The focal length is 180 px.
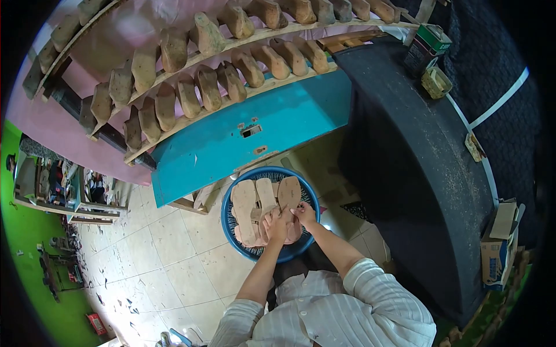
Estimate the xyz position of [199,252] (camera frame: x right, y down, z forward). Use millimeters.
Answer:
(-572, 603, 1203)

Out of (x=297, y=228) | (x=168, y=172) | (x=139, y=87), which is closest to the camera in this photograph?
(x=139, y=87)

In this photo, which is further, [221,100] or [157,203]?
[157,203]

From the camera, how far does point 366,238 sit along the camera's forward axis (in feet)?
3.742

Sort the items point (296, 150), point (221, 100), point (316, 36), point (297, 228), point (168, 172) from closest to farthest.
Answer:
point (221, 100) < point (297, 228) < point (168, 172) < point (316, 36) < point (296, 150)

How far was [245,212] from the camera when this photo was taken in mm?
642

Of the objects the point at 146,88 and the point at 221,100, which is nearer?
the point at 146,88

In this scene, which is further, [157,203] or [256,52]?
[157,203]

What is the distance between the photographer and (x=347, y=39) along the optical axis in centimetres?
52.9

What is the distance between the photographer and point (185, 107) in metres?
0.460

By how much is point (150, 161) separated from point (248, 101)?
55.5cm

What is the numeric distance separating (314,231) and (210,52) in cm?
56.1

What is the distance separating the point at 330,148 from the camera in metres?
1.352

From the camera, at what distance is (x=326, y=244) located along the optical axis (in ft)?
1.473

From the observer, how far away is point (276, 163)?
132.7 cm

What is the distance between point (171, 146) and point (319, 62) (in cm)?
74.1

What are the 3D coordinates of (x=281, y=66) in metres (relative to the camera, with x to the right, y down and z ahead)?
(0.026, -0.329, 0.476)

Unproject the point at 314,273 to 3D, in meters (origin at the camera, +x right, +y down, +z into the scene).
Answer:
(0.118, 0.284, 0.442)

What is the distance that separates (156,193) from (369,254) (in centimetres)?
145.6

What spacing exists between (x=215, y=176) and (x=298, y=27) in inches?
24.69

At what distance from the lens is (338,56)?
0.512 metres

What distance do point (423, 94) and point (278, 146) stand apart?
0.703m

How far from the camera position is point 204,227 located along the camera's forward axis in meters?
1.256
